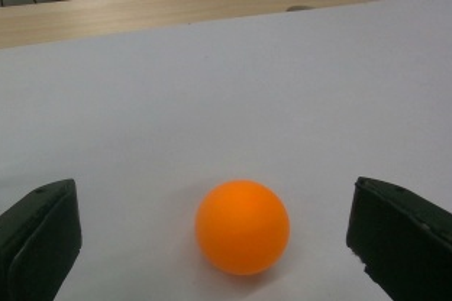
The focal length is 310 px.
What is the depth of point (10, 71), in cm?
20.5
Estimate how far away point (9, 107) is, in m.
0.186
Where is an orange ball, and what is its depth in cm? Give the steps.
Location: (241, 217)
Endpoints: (196, 227), (289, 227)
Size in pixels = 289 − 196 = 93 px
Physical size ≈ 3.7 cm
Distance from the camera = focal length × physical size / size in pixels = 310 × 3.7 / 93 = 12.3 cm
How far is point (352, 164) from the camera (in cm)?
18.8
